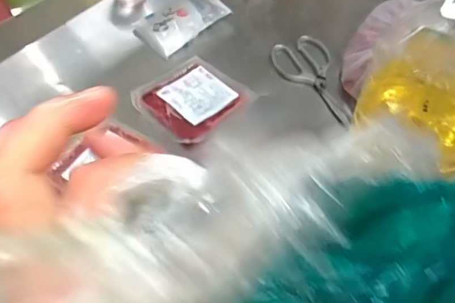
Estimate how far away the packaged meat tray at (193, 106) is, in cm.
72.4
